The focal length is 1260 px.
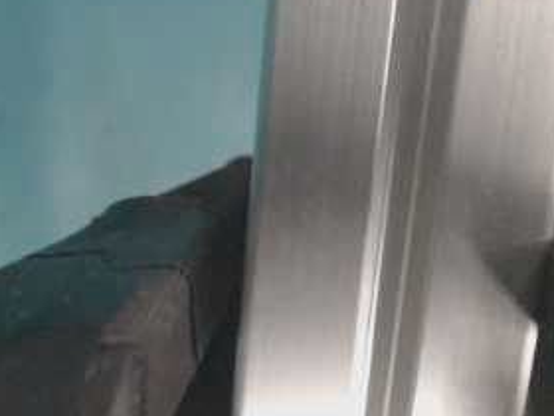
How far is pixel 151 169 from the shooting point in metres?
0.476

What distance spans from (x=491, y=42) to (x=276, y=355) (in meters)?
0.038

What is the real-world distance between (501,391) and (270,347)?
0.024 meters

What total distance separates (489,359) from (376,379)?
0.47 inches

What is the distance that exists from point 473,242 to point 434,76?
1.7cm

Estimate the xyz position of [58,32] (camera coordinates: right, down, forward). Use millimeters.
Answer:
(-79, -64, 461)

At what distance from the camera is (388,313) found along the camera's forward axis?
128mm

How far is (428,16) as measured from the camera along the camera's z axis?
0.117 m

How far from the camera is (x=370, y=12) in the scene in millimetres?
117

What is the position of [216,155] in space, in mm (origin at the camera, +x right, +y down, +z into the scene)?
(-22, -20, 473)

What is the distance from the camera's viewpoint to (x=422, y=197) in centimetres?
12.2

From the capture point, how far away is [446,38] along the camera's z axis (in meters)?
0.116

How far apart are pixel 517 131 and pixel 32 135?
0.375 meters

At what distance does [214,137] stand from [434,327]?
0.350 meters

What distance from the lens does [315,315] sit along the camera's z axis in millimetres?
126

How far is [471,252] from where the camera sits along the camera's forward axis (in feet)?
0.402

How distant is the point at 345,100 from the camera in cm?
11.9

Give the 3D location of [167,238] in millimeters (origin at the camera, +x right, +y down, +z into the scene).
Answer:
(-10, 3, 116)

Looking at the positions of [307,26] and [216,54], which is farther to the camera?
[216,54]
